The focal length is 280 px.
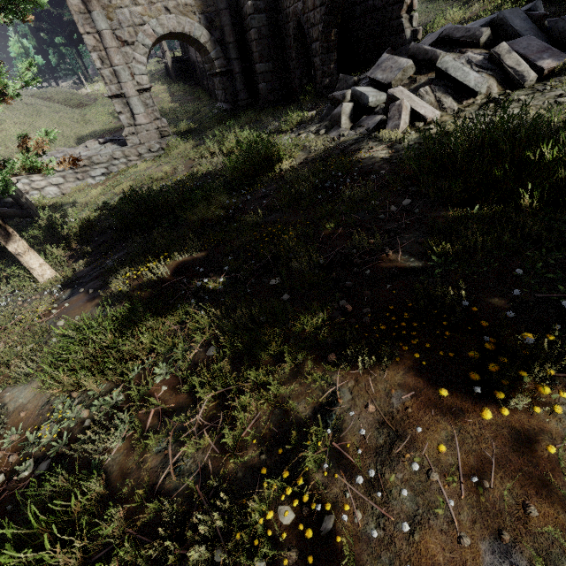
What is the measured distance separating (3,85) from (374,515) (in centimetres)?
733

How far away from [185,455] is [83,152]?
19451 mm

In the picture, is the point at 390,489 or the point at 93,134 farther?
the point at 93,134

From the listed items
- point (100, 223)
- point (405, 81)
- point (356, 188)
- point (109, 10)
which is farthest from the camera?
point (109, 10)

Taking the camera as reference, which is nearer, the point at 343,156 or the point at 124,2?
the point at 343,156

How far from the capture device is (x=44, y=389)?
2.96 m

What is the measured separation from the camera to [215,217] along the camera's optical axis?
17.0ft

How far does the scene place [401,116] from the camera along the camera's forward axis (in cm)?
547

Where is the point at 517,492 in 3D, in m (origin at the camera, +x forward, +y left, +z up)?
(1.40, -1.17, -1.04)

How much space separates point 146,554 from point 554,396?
2526mm

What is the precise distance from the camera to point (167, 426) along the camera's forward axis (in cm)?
230

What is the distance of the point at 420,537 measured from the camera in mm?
1384

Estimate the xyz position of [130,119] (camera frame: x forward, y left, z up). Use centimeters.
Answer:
(1474, 795, 850)

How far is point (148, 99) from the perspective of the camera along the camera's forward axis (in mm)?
14562

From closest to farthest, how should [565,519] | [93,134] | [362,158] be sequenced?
[565,519] < [362,158] < [93,134]

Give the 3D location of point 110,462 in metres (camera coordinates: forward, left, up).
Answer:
(2.31, 1.40, -1.46)

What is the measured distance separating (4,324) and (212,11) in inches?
646

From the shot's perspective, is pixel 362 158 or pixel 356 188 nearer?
pixel 356 188

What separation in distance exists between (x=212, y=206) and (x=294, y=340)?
3.98m

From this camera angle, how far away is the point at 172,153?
1302 cm

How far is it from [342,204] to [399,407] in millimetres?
2919

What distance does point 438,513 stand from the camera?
142 centimetres

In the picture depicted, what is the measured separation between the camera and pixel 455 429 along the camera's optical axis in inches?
64.9
